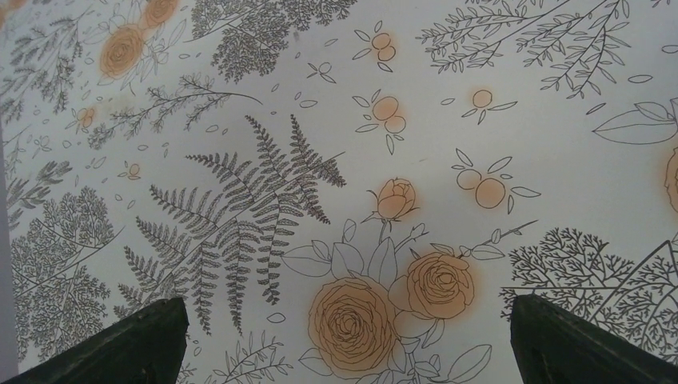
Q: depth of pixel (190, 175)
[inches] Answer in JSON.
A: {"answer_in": 7.6}
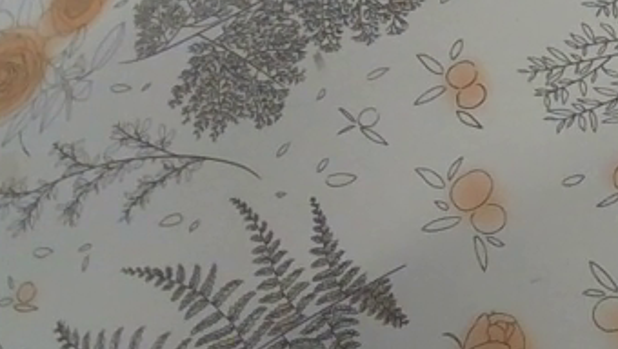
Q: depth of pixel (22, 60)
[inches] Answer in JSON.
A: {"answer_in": 12.6}
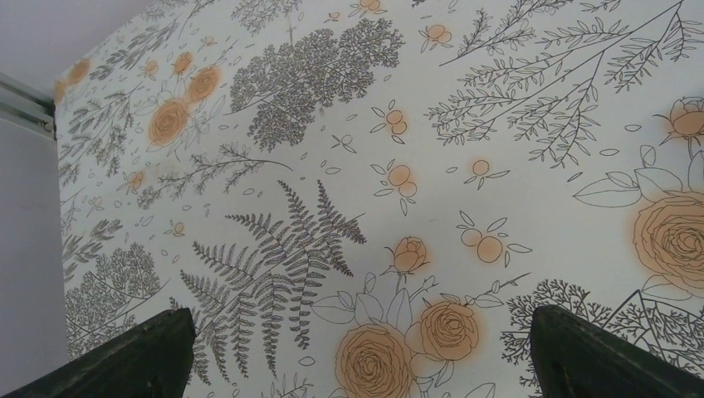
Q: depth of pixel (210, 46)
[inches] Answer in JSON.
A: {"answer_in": 11.5}
